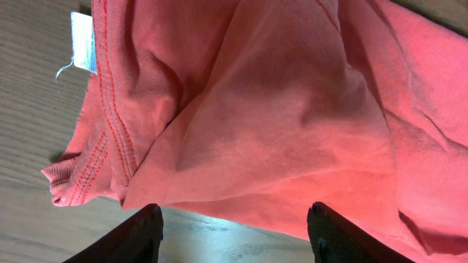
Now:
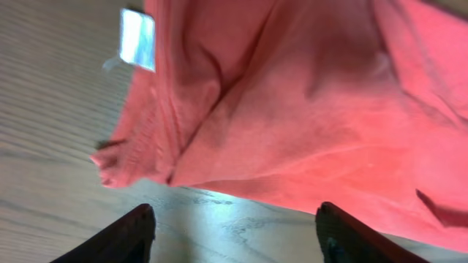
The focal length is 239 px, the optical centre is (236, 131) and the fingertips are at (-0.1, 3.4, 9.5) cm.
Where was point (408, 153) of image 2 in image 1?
[390, 177]
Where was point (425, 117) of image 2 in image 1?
[409, 139]
